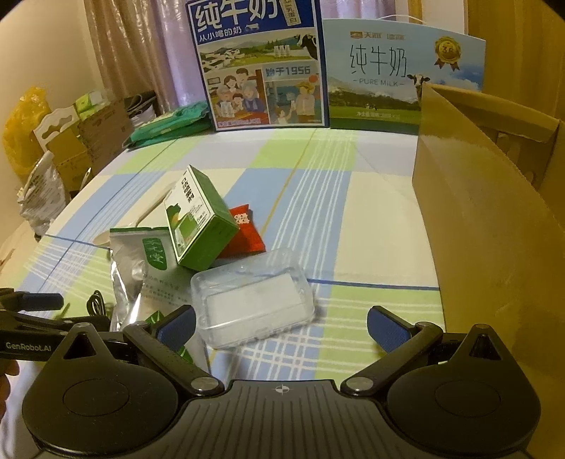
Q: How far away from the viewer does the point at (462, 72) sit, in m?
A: about 0.280 m
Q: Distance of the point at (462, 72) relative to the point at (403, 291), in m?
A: about 0.377 m
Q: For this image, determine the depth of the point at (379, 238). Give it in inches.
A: about 9.5 in
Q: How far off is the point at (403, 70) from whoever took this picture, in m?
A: about 0.319 m
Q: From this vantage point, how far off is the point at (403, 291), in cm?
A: about 19.8 cm
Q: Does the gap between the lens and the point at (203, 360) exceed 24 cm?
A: no
